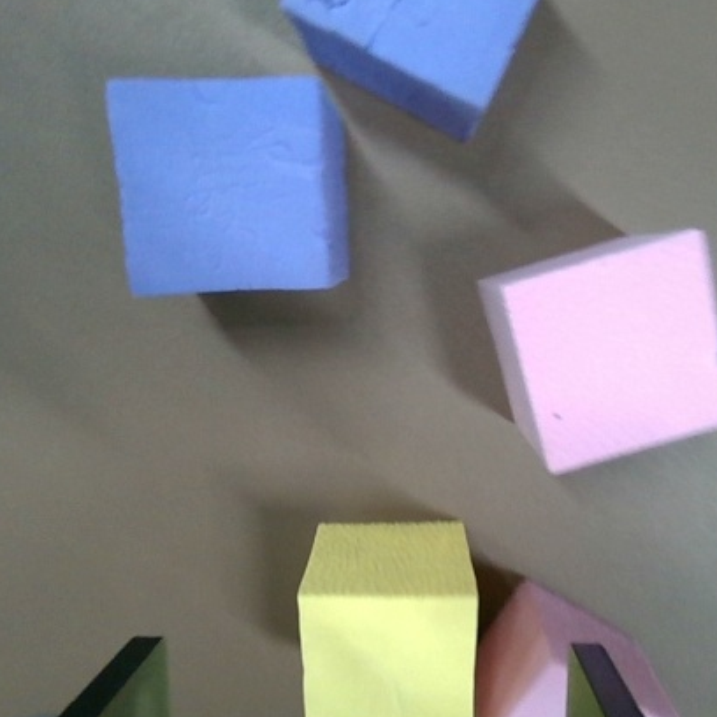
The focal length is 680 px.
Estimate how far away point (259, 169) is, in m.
0.192
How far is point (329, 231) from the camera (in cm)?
19.9
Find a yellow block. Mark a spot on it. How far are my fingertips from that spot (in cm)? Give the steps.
Where the fingertips would meet: pixel (368, 677), depth ≈ 16.4 cm
Yellow block: pixel (389, 637), depth ≈ 22.7 cm
Forward = object depth - fingertip depth = 22.7 - 16.4 = 6.3 cm
Right of the fingertips ≈ 0.3 cm
Down from the fingertips ≈ 1.0 cm
Total distance = sqrt(forward^2 + right^2 + down^2) = sqrt(6.3^2 + 0.3^2 + 1.0^2) = 6.4 cm
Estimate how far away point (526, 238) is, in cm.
25.4
